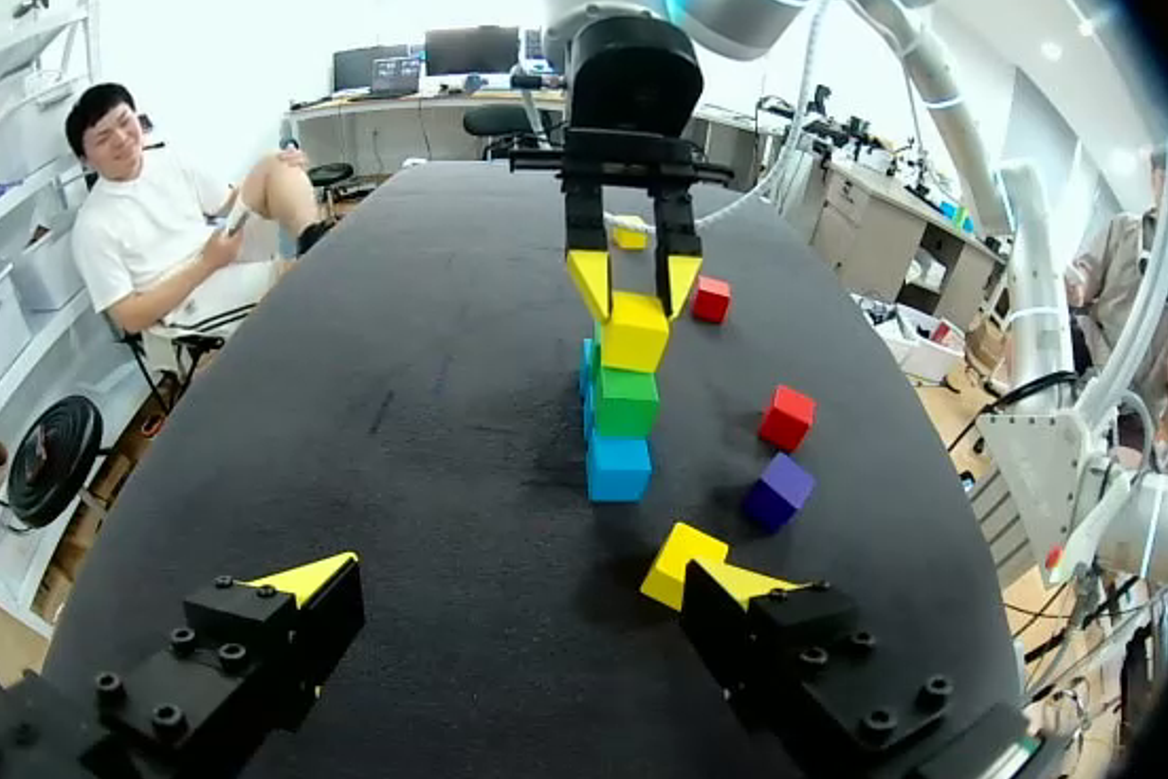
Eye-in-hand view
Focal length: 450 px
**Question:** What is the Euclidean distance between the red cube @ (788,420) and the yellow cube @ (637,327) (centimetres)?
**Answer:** 14.0 cm

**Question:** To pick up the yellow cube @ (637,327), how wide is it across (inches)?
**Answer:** 1.3 in

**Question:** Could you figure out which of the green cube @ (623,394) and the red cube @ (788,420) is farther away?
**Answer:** the red cube

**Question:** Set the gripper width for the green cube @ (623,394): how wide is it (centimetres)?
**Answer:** 3.2 cm

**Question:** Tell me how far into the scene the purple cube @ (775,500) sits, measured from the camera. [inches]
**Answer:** 8.7 in

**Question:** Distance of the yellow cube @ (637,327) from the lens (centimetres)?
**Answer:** 21.8 cm

